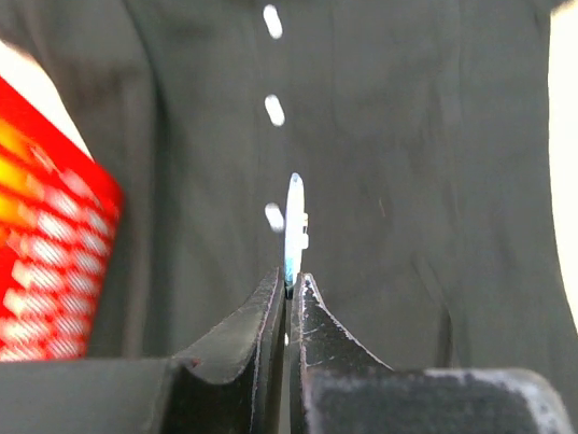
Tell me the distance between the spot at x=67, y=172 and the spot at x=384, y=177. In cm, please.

Somewhere around 21.9 cm.

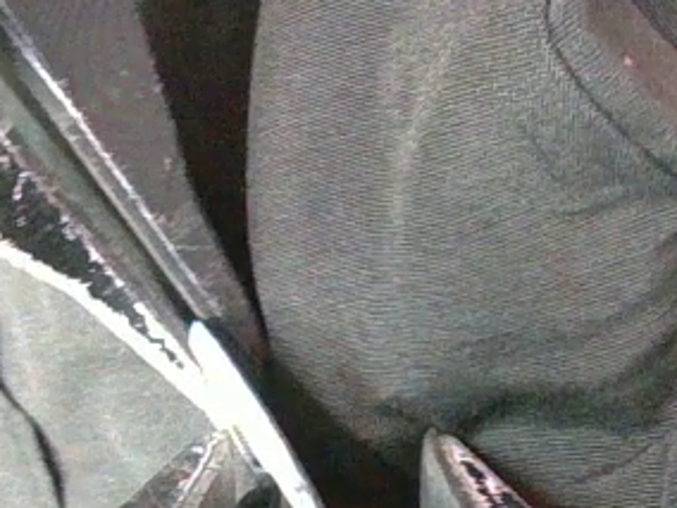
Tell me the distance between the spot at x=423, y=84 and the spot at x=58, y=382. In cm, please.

Somewhere around 11.0 cm.

